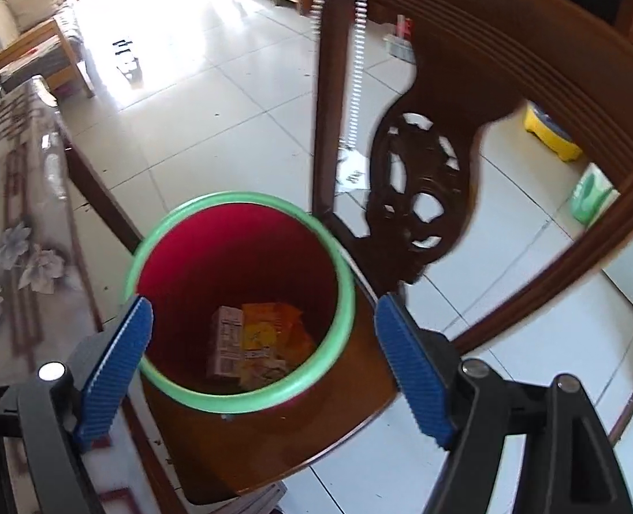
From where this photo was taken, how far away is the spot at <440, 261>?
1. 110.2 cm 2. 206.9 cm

1

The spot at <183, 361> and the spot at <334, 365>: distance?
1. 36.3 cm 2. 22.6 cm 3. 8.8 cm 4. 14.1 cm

2

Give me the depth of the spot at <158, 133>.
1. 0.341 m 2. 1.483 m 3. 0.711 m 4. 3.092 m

2

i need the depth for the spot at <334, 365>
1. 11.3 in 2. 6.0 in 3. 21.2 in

3

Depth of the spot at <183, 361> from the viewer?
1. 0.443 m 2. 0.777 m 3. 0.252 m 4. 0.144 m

1

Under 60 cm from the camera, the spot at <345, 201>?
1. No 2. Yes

1

